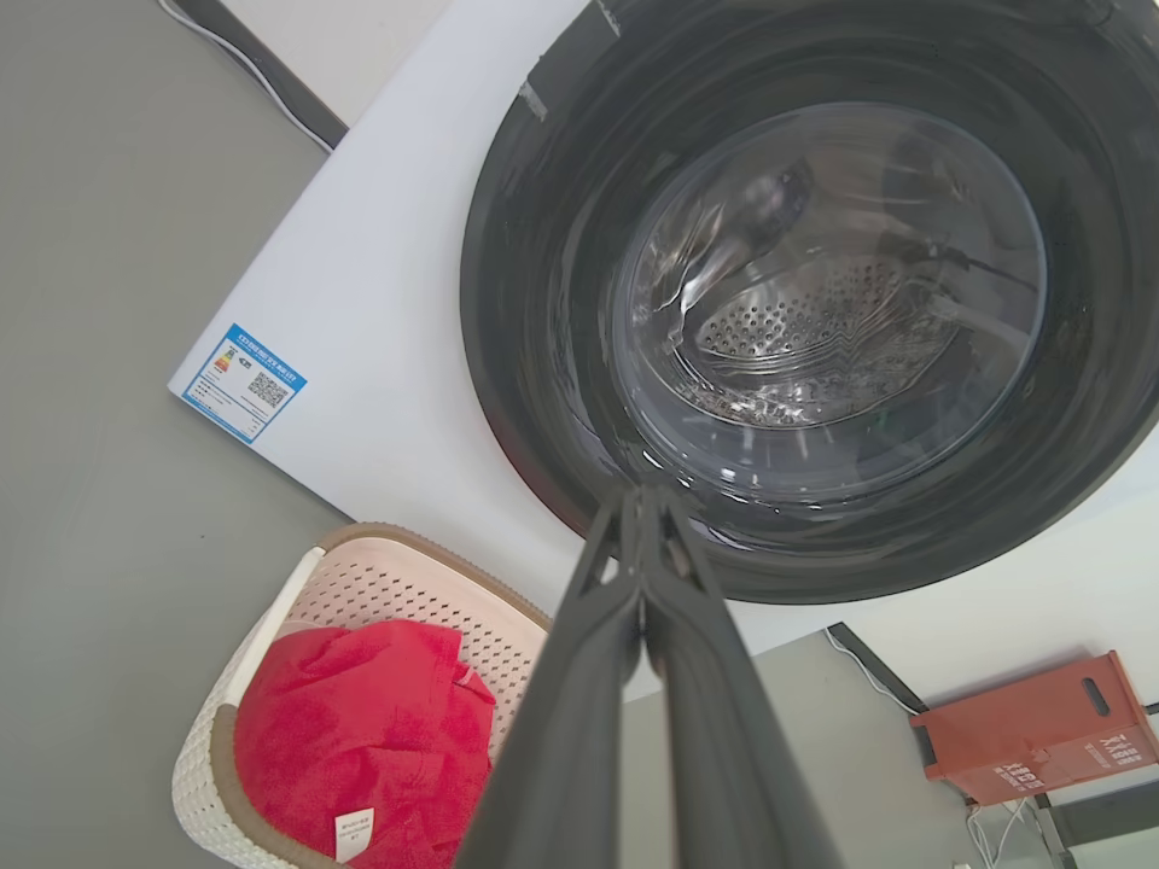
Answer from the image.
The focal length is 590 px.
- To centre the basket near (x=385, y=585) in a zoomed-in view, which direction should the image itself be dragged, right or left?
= right
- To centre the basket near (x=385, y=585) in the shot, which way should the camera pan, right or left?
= left
